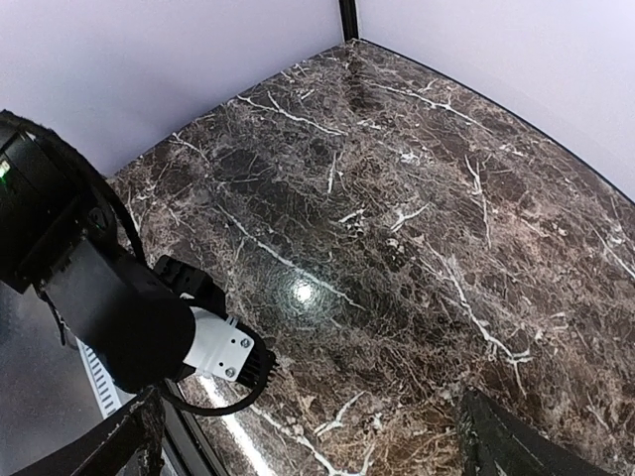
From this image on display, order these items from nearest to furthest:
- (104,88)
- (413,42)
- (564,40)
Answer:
1. (564,40)
2. (104,88)
3. (413,42)

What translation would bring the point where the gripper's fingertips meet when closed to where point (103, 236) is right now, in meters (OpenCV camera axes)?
(-0.120, -0.053, 0.080)

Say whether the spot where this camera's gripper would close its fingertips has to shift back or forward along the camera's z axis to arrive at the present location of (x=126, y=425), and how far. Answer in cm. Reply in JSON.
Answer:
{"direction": "back", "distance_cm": 2.4}

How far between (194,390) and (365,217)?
31.7cm

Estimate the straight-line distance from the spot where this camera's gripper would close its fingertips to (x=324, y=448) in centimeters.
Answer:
27.9

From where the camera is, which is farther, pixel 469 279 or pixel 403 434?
pixel 469 279

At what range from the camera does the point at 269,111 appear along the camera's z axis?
0.634 metres

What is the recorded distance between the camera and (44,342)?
1.410 ft

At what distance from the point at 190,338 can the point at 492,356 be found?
1.071ft

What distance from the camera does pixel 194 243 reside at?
1.600 feet

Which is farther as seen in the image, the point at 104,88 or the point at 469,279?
the point at 104,88

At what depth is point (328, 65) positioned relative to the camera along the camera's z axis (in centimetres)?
70.1

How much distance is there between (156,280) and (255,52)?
0.688m

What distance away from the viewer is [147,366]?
154mm

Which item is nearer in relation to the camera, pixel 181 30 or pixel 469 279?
pixel 469 279

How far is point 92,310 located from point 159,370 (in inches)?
2.08

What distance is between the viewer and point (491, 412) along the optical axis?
7.3 cm

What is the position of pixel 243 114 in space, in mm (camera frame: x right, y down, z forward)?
(-130, -250, 646)

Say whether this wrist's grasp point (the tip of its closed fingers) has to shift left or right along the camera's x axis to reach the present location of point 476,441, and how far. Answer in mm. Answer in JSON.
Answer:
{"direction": "right", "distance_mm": 49}

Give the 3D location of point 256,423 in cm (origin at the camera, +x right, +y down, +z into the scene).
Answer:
(-5.8, 20.7, 33.9)

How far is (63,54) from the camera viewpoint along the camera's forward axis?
1.447 ft

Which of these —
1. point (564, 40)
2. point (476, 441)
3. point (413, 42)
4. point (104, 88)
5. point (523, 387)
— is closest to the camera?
point (476, 441)

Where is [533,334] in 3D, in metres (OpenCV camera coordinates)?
(0.269, 0.114, 0.334)

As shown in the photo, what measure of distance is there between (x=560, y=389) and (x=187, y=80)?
82.9 centimetres

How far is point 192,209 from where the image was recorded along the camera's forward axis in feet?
1.723

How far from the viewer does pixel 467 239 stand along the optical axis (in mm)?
417

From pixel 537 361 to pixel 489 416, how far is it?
34.1 centimetres
